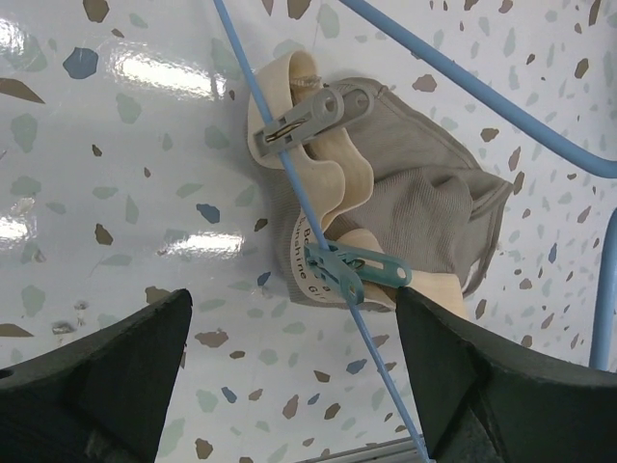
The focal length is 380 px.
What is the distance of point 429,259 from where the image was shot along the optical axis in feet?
0.871

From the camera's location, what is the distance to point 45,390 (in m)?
0.068

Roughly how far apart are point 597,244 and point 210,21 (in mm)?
443

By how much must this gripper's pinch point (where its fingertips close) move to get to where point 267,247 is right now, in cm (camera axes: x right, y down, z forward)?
(-2.2, -1.6, 9.3)

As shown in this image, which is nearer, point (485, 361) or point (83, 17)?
point (485, 361)

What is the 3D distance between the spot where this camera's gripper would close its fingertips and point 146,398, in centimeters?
6.2

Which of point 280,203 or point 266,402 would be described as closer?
point 280,203

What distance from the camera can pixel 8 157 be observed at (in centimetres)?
17.3

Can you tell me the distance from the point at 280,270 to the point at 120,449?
6.35 inches

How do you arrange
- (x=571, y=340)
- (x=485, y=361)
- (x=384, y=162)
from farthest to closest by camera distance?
(x=571, y=340) → (x=384, y=162) → (x=485, y=361)

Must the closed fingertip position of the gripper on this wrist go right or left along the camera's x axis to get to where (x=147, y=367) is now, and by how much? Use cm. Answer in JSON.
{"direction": "left", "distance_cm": 4.1}

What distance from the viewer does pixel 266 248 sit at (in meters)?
0.241

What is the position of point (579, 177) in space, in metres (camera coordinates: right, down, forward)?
(0.261, -0.057, 0.365)

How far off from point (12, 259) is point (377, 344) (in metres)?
0.248

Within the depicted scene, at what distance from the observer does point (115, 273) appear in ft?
0.676

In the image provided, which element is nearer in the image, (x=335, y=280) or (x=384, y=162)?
(x=335, y=280)

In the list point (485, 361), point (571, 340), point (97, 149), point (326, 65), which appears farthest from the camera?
point (571, 340)

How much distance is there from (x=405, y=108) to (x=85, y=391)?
24.1cm

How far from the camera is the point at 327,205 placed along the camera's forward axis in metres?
0.185

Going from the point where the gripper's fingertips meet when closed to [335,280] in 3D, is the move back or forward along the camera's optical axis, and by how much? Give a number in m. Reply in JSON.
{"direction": "forward", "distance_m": 0.025}

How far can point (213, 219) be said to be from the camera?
0.222 meters

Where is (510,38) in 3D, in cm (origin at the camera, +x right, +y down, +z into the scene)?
(14.9, -14.9, 28.2)

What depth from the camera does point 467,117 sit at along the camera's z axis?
28.4 cm

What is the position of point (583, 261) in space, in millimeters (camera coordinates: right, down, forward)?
(296, 30, 409)

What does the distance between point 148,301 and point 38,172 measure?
0.087 meters

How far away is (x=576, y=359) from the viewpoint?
461mm

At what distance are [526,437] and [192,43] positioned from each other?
0.211 meters
